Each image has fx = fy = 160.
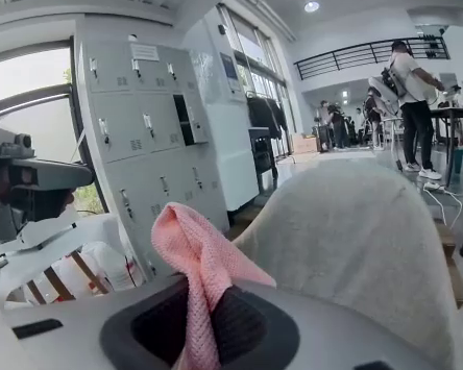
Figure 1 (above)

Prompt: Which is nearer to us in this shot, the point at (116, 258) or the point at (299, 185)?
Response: The point at (299, 185) is in front.

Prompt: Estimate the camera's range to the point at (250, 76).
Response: Roughly 3.224m.

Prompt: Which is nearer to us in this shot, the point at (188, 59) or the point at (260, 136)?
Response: The point at (188, 59) sits closer.

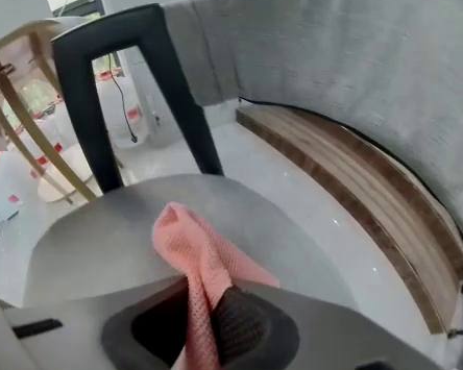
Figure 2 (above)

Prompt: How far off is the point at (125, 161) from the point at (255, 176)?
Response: Looks like 0.800m.

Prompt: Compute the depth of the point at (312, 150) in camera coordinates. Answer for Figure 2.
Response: The camera is 0.813m from the point at (312, 150).

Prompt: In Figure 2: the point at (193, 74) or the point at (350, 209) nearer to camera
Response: It's the point at (193, 74).

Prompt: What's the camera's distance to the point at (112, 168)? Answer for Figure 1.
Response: Looks like 0.743m.

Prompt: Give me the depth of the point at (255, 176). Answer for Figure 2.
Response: 0.809m, roughly.

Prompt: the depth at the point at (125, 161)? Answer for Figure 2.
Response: 0.867m from the camera.

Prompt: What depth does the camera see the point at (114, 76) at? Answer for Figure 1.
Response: 0.724m.

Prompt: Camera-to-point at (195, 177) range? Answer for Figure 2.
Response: I'd say 0.201m.

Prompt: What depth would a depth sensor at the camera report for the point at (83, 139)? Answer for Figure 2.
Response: 0.129m or so.

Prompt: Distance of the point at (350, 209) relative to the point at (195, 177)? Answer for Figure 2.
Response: Roughly 0.781m.

